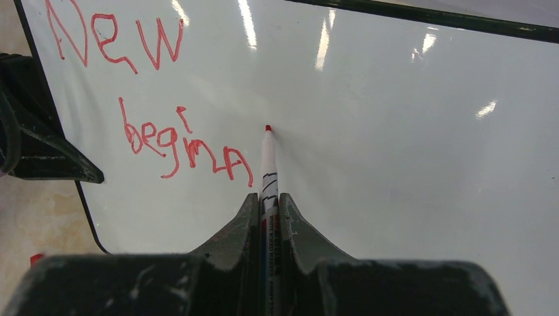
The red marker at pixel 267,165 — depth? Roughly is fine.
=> Around 6 inches
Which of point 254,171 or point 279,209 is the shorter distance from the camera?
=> Point 279,209
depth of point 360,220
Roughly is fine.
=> Around 8 inches
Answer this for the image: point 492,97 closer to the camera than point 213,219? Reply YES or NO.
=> YES
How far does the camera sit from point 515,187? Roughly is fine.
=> Around 6 inches
